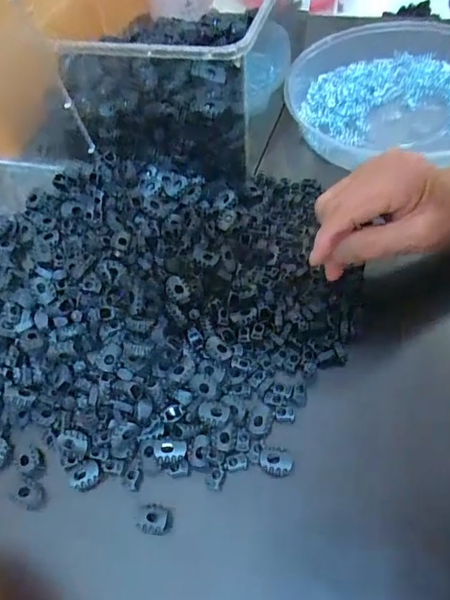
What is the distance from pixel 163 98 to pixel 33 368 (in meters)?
0.24

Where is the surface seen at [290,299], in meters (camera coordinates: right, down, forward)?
(0.053, 0.001, 0.357)

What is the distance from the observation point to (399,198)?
0.28 metres

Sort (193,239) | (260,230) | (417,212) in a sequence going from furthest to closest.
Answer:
(260,230)
(193,239)
(417,212)

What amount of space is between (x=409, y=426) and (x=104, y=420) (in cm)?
22.7

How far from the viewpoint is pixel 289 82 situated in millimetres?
512

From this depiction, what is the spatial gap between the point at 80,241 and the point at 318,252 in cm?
19.7

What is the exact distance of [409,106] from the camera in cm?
49.9

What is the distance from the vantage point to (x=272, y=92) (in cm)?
51.4

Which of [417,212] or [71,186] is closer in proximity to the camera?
[417,212]

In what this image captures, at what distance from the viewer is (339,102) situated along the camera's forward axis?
0.51 m

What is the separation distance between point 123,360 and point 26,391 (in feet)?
0.24

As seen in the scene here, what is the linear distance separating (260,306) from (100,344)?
0.12 metres

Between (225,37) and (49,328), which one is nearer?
(49,328)

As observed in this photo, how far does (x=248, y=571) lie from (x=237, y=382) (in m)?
0.14

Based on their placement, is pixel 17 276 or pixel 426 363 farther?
pixel 17 276

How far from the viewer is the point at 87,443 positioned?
0.977 feet

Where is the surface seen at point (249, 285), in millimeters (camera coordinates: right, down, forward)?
(20, -11, 362)

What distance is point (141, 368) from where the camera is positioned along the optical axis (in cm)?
31.3

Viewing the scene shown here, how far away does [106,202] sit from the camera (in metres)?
0.40

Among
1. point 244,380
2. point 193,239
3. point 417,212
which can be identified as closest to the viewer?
point 417,212

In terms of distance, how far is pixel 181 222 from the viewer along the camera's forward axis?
0.37 metres

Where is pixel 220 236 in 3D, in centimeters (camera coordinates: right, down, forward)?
(-0.4, -5.1, 37.6)
